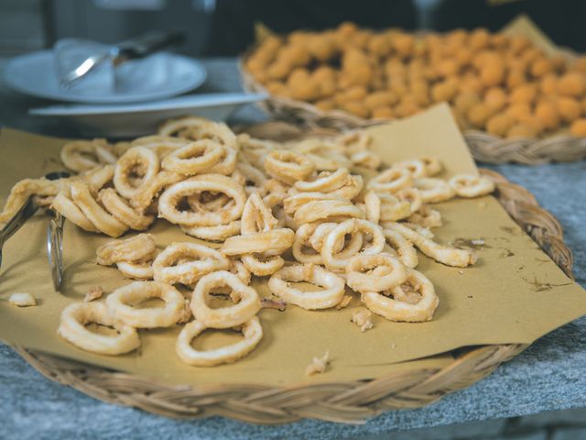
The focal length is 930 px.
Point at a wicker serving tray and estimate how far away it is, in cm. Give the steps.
Pixel: (317, 396)
Edges: (42, 373), (569, 272)
Apparent size = √((569 - 42)² + (373 - 272)²) = 537 px
Actual size ≈ 34.0 cm
Distance = focal length × actual size / apparent size = 930 × 34.0 / 537 = 58.9 cm
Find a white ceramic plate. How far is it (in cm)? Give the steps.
Pixel: (146, 114)
Edges: (30, 114), (265, 97)
Apparent size = √((265 - 30)² + (114 - 97)²) = 236 px
Actual size ≈ 22.6 cm
Distance = focal length × actual size / apparent size = 930 × 22.6 / 236 = 89.1 cm
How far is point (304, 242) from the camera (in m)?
0.731
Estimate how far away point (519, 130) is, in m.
0.940
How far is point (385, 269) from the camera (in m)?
0.689
